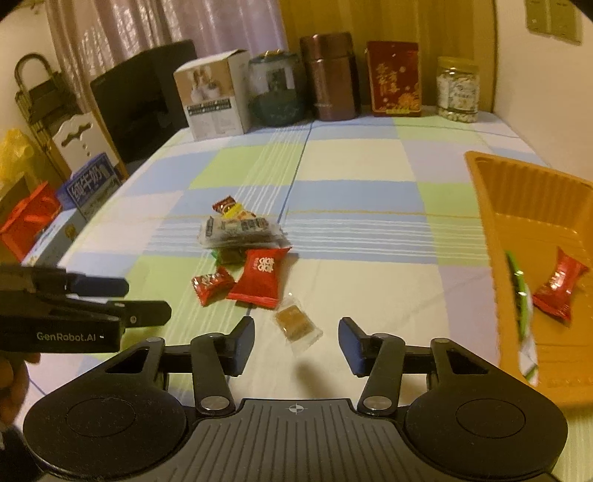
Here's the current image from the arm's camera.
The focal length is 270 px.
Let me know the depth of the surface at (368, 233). It's roughly 29.0 centimeters from the lens.
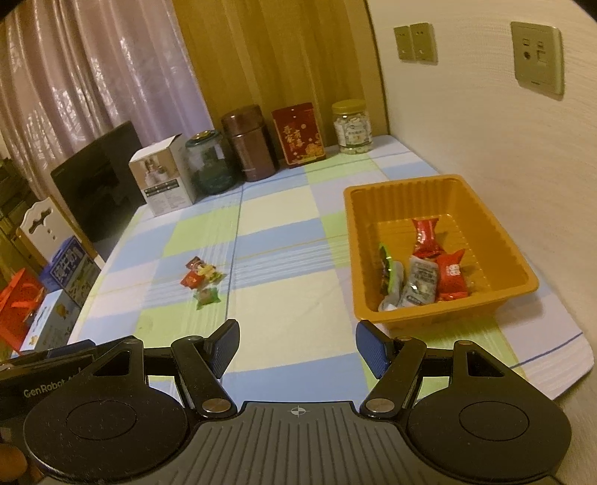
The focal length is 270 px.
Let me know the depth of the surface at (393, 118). It's roughly 73.0 centimeters from the lens.
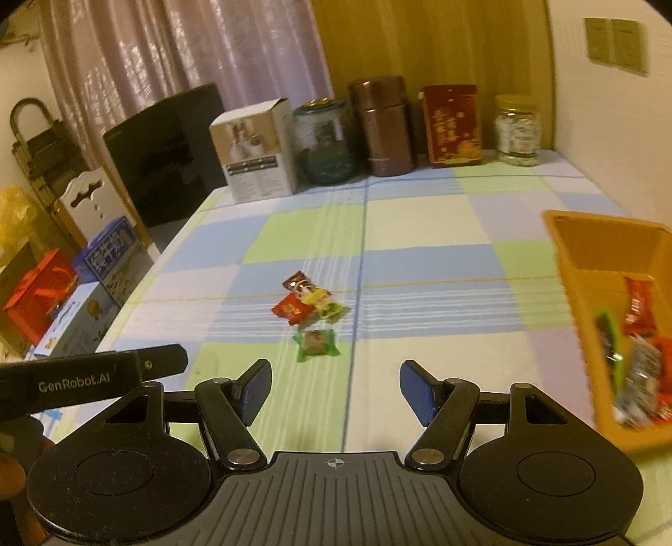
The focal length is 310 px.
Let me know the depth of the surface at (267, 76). It's roughly 124.9 centimeters from the lens.
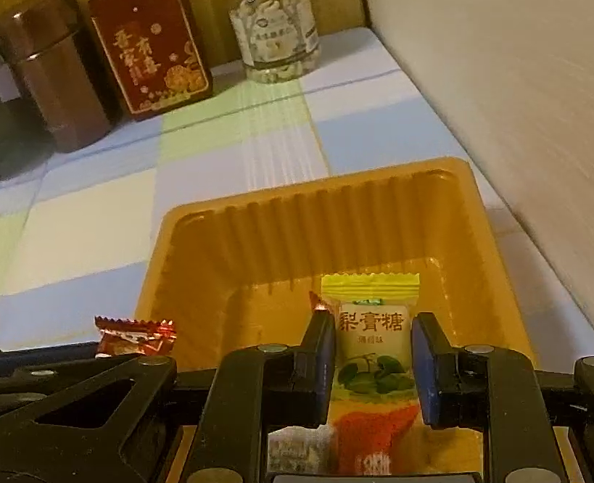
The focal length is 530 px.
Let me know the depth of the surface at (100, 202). It's roughly 55.6 centimeters from the lens.
